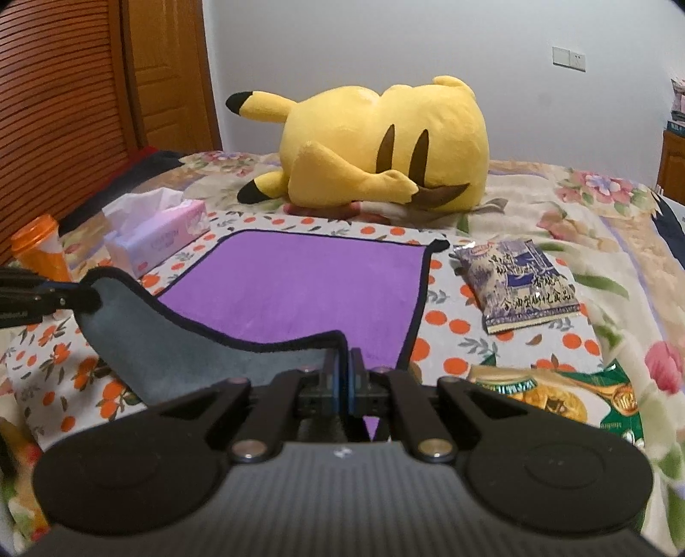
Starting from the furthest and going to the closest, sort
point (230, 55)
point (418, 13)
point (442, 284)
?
point (230, 55) → point (418, 13) → point (442, 284)

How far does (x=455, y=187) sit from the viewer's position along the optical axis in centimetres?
45.7

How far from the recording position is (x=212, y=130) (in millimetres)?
1701

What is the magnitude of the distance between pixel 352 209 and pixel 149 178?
640 millimetres

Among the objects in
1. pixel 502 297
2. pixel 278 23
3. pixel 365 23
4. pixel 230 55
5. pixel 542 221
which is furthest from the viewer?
pixel 230 55

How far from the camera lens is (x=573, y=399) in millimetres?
152

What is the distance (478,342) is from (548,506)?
0.239 m

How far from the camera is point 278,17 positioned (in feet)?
4.091

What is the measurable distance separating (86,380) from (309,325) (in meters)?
0.243

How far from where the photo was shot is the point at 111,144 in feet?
2.341

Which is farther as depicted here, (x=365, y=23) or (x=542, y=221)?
(x=365, y=23)

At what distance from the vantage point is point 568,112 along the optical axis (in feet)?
3.417

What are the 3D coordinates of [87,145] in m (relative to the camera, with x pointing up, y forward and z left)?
(0.393, 0.632, 0.740)

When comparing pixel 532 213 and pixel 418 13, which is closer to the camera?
pixel 532 213

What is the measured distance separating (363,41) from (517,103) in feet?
2.604

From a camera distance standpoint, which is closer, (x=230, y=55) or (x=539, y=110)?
(x=539, y=110)

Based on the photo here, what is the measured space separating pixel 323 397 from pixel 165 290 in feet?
1.093

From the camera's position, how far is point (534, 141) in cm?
120.1

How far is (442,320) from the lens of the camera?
284mm

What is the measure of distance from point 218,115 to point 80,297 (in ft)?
6.346

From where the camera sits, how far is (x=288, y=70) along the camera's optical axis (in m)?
1.430

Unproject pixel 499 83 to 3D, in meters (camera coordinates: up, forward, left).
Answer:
(0.903, 1.114, -0.718)

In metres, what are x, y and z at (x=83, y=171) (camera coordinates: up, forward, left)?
(0.316, 0.642, 0.748)
